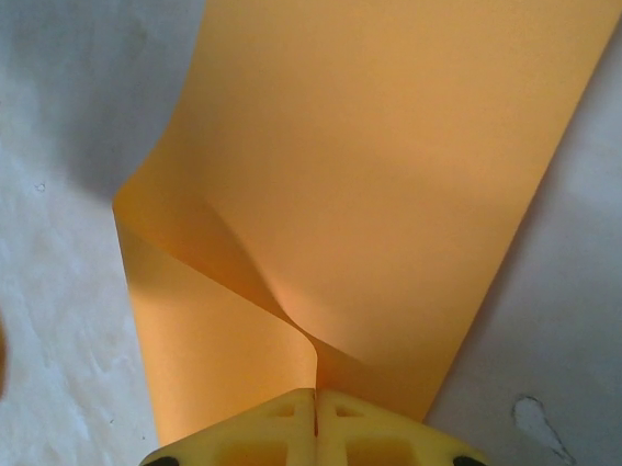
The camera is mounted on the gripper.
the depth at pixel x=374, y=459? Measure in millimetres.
About 71 millimetres.

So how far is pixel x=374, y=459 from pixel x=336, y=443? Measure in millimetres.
About 9 millimetres.

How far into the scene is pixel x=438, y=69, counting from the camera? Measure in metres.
About 0.084 metres.

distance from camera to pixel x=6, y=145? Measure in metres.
About 0.186 metres.

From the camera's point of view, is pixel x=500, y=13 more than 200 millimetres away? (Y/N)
N.

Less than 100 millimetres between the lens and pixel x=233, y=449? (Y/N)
Y.

